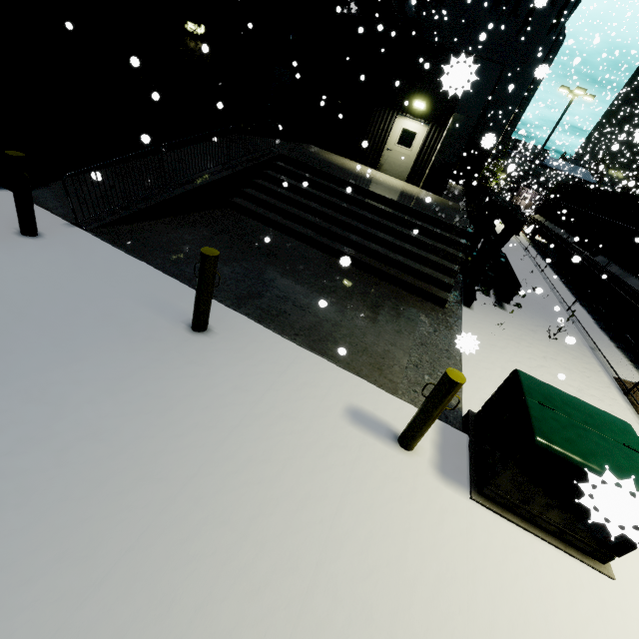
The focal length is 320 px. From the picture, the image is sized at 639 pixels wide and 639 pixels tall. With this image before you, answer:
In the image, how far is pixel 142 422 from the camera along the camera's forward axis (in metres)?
3.03

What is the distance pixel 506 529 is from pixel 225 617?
9.30 feet

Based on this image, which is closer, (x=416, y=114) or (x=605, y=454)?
(x=605, y=454)

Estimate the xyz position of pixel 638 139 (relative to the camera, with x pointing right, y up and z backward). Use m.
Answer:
(2.87, 1.62, -2.87)

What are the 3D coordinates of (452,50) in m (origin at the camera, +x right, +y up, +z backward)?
(5.26, 10.63, -12.62)

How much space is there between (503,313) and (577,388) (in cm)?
299

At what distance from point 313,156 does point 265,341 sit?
10.2m

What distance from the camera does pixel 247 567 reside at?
7.79 ft

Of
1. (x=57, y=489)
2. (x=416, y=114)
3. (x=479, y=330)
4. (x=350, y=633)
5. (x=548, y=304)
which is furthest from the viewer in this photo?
(x=416, y=114)

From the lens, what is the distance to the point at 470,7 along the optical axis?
23656mm

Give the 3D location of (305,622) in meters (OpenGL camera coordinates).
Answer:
(-0.10, -2.10, -2.22)

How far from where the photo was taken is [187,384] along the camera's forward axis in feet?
11.6

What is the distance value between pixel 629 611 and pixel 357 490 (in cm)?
275

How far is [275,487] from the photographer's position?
9.59ft

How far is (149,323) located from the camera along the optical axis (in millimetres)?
4133

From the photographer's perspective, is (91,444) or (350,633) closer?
(350,633)

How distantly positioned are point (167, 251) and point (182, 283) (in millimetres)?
1133

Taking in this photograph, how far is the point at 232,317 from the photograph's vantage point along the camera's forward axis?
4801 millimetres

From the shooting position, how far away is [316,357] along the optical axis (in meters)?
4.63

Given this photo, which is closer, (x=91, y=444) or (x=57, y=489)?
(x=57, y=489)

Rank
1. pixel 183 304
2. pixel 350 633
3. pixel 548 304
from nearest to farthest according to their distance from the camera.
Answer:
pixel 350 633 → pixel 183 304 → pixel 548 304

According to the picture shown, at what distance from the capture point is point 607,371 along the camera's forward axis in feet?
26.5

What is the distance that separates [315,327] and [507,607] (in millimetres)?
3913
